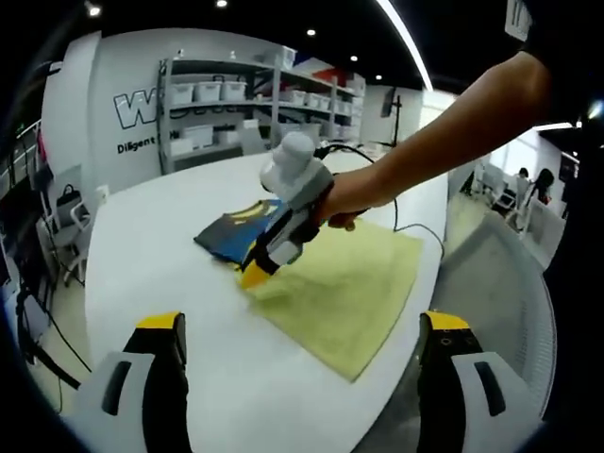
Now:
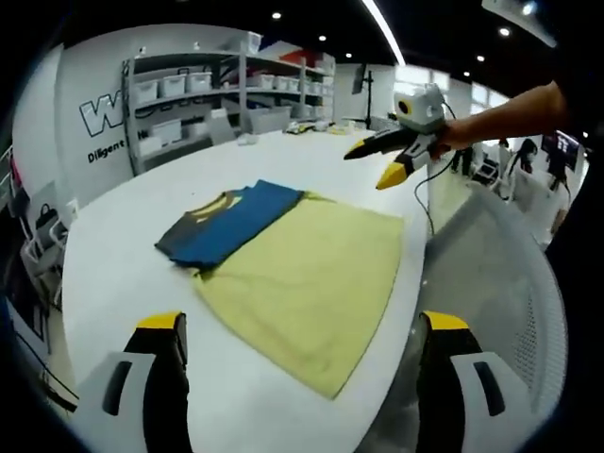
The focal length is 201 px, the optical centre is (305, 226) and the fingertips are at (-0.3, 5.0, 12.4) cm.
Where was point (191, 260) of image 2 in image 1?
[230, 255]
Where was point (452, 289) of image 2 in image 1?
[459, 306]
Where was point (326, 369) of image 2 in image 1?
[346, 357]
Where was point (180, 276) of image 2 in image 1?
[221, 269]
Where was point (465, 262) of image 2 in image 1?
[472, 282]
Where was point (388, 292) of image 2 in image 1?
[402, 303]
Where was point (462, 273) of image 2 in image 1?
[468, 290]
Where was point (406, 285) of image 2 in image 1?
[418, 299]
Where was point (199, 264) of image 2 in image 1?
[238, 261]
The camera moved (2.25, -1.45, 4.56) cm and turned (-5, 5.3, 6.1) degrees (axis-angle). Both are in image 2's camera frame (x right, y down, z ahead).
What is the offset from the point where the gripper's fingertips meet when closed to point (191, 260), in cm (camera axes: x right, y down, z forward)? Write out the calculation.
Match in image 1: (230, 255)
Lens distortion: too large to triangulate
Depth by eye ~ 28.7 cm
Right of the camera ~ -18.8 cm
Down from the camera ~ 5.5 cm
From the fingertips = (right, down, depth) - fingertips = (-18.8, 5.5, 28.7) - (-0.3, 5.0, 12.4) = (-18.5, 0.5, 16.3) cm
Would the fingertips close on that exact spot? no
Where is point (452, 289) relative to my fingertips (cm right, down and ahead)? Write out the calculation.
Match in image 1: (459, 306)
Lens distortion: too large to triangulate
Depth by eye ~ 21.9 cm
Right of the camera ~ 20.9 cm
Down from the camera ~ 9.0 cm
From the fingertips = (right, down, depth) - fingertips = (20.9, 9.0, 21.9) - (-0.3, 5.0, 12.4) = (21.2, 4.0, 9.5) cm
Would the fingertips close on that exact spot? no
